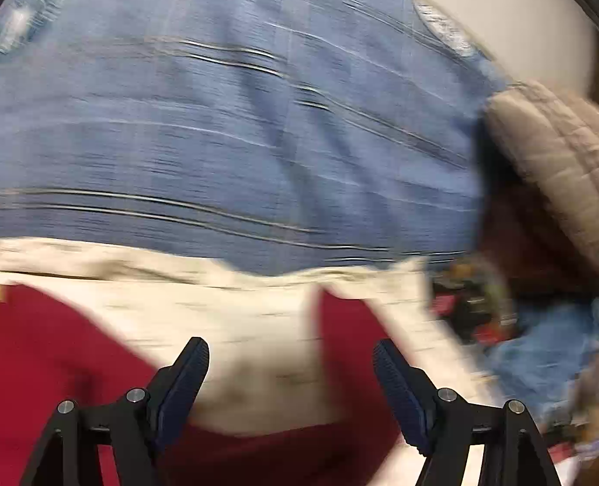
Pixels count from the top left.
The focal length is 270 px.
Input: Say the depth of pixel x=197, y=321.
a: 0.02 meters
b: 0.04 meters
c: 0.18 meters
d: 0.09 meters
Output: c
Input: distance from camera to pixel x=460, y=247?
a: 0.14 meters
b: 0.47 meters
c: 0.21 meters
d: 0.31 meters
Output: d
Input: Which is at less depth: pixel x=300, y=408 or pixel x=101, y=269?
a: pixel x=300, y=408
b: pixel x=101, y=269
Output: a
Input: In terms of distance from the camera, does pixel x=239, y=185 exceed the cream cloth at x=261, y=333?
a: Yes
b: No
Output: a
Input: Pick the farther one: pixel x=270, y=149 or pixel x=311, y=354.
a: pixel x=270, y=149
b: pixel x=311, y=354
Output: a
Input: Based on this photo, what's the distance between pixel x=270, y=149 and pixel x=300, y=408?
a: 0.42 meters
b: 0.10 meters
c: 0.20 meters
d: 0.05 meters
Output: c
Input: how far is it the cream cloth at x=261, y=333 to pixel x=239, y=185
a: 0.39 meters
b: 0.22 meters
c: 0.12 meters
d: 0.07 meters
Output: c
